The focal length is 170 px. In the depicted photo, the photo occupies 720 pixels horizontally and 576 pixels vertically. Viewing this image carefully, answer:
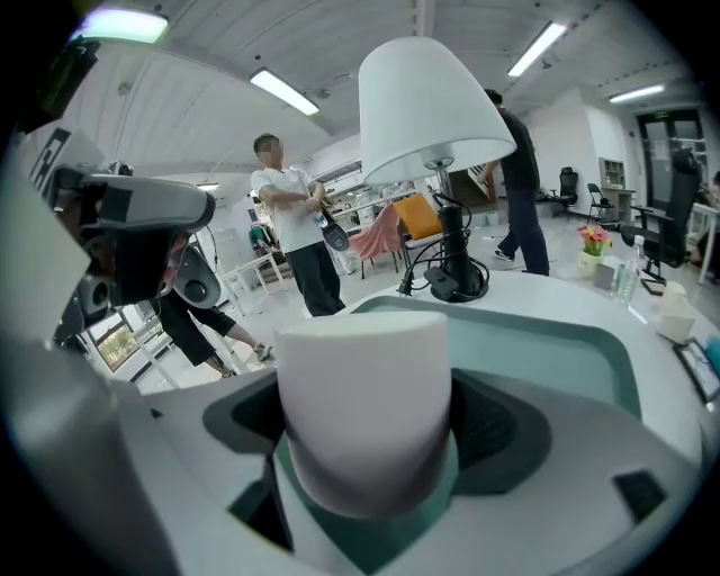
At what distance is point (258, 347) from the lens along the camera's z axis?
4.327 ft

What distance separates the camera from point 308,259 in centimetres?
110.5

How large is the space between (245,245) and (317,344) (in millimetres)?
5367

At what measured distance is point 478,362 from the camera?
0.448 feet

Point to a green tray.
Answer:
(563, 344)

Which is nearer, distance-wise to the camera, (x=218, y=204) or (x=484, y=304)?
(x=484, y=304)

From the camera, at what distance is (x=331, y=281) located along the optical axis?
129.8 centimetres

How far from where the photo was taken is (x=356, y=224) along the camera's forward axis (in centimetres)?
360.2

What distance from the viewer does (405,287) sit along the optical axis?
27.3cm

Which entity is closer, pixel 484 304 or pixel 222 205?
pixel 484 304

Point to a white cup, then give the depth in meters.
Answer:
[367, 405], 0.048 meters

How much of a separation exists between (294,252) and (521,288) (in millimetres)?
1148

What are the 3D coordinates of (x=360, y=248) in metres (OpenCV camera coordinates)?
(-0.055, -0.506, 2.204)

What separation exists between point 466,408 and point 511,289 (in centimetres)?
24.5

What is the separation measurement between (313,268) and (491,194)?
5589 mm

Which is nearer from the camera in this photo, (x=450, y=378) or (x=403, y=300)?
(x=450, y=378)

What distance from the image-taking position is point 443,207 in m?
0.221

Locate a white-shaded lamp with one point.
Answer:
[433,114]

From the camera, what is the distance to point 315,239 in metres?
1.116

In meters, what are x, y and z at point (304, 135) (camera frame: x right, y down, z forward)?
(-1.146, -2.861, 2.487)
